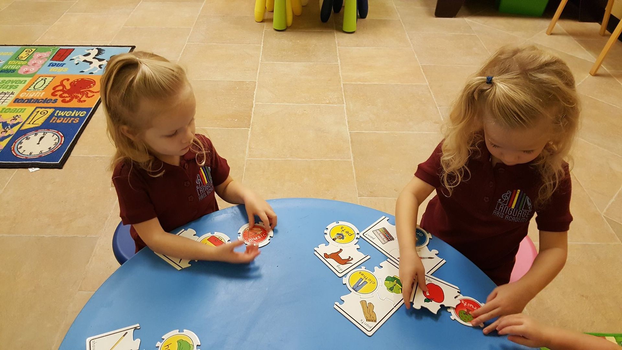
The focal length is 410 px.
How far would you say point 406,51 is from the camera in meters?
3.38

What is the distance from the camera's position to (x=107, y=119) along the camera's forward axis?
39.1 inches

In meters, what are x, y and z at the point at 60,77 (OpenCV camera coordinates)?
(-1.74, -0.68, 2.88)

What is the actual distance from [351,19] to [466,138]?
2.79 meters

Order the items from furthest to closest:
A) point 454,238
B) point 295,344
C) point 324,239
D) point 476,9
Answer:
point 476,9
point 454,238
point 324,239
point 295,344

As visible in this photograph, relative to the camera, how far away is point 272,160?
2.31 m

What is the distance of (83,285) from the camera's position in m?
1.72

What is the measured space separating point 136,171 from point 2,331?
1.09 metres

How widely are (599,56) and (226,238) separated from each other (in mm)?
3299

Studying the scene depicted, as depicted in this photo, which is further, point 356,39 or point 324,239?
point 356,39

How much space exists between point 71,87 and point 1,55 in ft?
2.68

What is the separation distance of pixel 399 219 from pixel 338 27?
2.98 metres

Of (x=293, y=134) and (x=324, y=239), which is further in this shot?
(x=293, y=134)

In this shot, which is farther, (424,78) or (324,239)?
(424,78)

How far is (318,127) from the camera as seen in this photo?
256 centimetres

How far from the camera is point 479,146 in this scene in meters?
1.08

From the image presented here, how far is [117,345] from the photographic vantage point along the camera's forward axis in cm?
83

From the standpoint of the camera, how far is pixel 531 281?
0.99 meters

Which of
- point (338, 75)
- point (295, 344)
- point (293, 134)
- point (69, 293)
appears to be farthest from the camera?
point (338, 75)

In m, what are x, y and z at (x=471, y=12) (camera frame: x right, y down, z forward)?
(1.59, -1.61, 4.09)

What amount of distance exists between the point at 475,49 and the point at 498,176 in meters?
2.74

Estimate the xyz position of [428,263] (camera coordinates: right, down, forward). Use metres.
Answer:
(0.29, 0.22, 1.02)

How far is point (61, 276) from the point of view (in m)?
1.75
